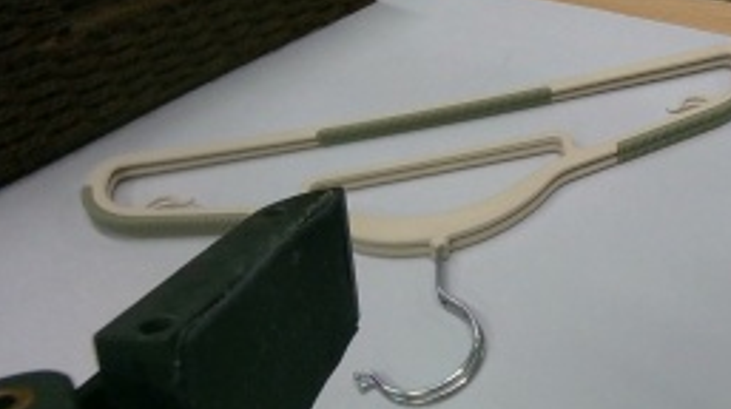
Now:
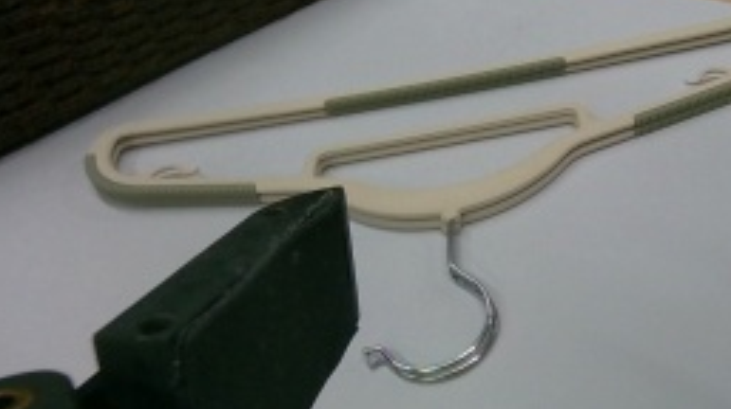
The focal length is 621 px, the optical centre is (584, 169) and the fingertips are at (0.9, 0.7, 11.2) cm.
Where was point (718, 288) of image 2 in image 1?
[701, 308]
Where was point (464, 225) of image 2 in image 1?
[453, 251]
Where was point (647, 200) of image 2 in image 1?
[630, 224]
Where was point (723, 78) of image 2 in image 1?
[702, 106]
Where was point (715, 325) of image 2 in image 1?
[699, 344]
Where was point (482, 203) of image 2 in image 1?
[471, 228]
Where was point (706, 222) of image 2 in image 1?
[688, 245]
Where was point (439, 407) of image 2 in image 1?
out of view
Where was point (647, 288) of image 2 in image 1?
[631, 309]
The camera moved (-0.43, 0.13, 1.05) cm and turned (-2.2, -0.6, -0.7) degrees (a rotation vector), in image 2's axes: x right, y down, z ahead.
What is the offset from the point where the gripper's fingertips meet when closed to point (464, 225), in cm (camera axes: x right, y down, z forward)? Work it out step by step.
Same point in image 1: (453, 251)
Lens distortion: small
With the camera's turn undone = (453, 251) rotated by (2.2, 0.6, 0.7) degrees = (459, 225)
Parallax in x = 459 - 464 = -5 px, too small to triangulate
Depth ≈ 29.7 cm
Right of the camera = (x - centre x) × depth / focal length = (464 - 584) × 29.7 / 621 = -5.7 cm
Down from the camera = (y - centre y) × depth / focal length = (225 - 169) × 29.7 / 621 = 2.7 cm
From the fingertips = (right, down, depth) - fingertips = (-5.7, 2.7, 29.7) - (0.9, 0.7, 11.2) = (-6.6, 2.0, 18.5) cm
Between the fingers? no
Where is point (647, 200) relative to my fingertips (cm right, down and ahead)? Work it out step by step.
Same point in image 1: (630, 224)
Lens distortion: small
With the camera's turn undone = (630, 224) rotated by (2.2, 0.6, 0.7) degrees = (636, 201)
Parallax in x = 636 - 647 = -11 px
Pixels from centre = 636 - 584 = 52 px
Depth = (focal length × move right - pixels from centre × move ahead) / parallax = (621 × (-0.43) - 52 × 1.05) / (-11) = (-267.03 - 54.6) / (-11) = -321.63 / (-11) = 29.2 cm
Right of the camera = (x - centre x) × depth / focal length = (647 - 584) × 29.2 / 621 = 3.0 cm
Down from the camera = (y - centre y) × depth / focal length = (200 - 169) × 29.2 / 621 = 1.5 cm
From the fingertips = (right, down, depth) - fingertips = (3.0, 1.5, 29.2) - (0.9, 0.7, 11.2) = (2.1, 0.8, 18.0) cm
Between the fingers? no
